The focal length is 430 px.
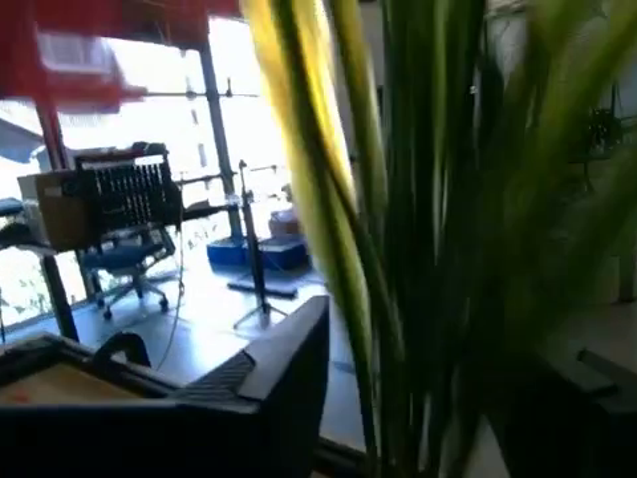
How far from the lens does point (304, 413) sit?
7.9 centimetres

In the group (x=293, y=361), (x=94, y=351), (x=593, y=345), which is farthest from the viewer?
(x=593, y=345)

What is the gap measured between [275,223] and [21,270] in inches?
87.68

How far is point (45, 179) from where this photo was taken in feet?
7.039

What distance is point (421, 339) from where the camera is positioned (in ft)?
0.309

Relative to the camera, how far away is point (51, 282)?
244.5 centimetres

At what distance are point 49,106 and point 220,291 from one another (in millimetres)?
1913

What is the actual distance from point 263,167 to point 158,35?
158.7cm

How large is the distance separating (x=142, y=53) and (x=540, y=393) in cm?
447.9

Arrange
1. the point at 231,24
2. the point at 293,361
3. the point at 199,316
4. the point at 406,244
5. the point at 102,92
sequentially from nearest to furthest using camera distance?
the point at 293,361 → the point at 406,244 → the point at 199,316 → the point at 102,92 → the point at 231,24

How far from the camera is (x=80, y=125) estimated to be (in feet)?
11.916

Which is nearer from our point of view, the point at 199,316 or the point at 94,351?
the point at 94,351

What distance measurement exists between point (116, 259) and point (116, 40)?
6.051ft

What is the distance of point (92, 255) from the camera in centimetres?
340.5

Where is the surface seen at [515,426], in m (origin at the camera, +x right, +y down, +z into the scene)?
(0.037, 0.035, 0.076)

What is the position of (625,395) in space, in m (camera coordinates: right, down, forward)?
(0.042, 0.022, 0.055)

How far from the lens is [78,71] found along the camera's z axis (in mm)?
3598

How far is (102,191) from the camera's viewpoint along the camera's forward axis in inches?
88.09

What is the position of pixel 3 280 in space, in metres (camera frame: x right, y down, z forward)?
(-2.123, 0.284, 3.143)

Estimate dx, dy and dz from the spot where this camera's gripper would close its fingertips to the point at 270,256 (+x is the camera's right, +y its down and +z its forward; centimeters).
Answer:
(-44.1, 14.2, 382.7)

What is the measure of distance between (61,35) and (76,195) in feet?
6.786

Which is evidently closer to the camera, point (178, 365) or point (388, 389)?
point (388, 389)

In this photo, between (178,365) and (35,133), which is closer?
(178,365)

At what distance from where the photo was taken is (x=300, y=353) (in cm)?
7.6

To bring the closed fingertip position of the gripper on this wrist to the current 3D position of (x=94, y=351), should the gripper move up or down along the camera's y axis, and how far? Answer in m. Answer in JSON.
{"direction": "down", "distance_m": 0.147}

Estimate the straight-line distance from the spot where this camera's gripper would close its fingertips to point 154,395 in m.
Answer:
0.508

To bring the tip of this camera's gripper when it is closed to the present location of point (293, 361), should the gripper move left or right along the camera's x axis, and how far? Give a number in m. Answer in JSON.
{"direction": "left", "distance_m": 0.026}
